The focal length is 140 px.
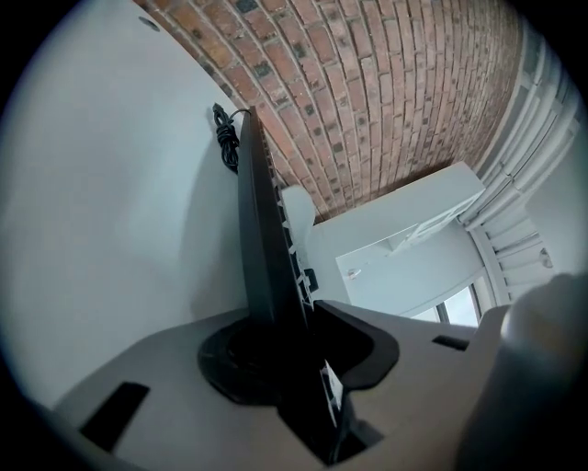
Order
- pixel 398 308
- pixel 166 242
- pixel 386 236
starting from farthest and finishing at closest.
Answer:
pixel 398 308, pixel 386 236, pixel 166 242

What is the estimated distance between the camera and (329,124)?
0.402 m

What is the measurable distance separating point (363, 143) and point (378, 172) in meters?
0.239

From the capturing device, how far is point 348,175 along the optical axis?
64.4 cm

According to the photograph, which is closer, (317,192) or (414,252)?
(317,192)

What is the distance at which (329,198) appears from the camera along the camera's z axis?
779mm

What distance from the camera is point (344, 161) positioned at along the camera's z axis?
0.562 meters

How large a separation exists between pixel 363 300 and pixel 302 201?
1.616 meters

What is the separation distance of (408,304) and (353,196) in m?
1.647

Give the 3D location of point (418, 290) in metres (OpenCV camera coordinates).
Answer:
(1.565, 0.697, 1.346)

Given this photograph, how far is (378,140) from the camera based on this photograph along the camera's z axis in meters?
0.479

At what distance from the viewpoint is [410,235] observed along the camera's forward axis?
0.747 m

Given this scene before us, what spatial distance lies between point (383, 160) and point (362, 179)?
15.1cm

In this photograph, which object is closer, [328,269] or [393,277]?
[328,269]

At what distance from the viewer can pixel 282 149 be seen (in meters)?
0.458

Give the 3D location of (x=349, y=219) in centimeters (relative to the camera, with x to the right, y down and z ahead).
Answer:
(32.8, -9.5, 79.6)

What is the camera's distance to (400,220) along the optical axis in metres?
0.664

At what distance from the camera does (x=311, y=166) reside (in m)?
0.558

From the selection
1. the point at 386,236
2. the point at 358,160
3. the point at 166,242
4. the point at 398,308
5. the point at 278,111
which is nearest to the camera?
the point at 166,242

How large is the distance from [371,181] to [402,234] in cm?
46.5

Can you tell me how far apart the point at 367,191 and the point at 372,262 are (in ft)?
3.490

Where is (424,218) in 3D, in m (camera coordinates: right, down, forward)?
(0.717, -0.093, 0.605)

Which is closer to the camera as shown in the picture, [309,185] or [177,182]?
[177,182]
